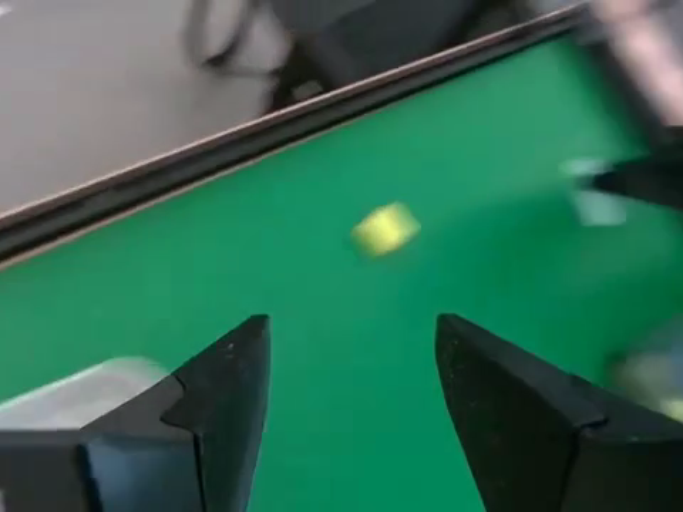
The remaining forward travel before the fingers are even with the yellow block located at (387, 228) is 10.6 in.
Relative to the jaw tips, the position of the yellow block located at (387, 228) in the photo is higher.
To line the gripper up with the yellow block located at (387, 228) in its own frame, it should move 2.0 in to the right and 1.9 in down.
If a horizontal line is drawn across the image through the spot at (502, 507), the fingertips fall above it.
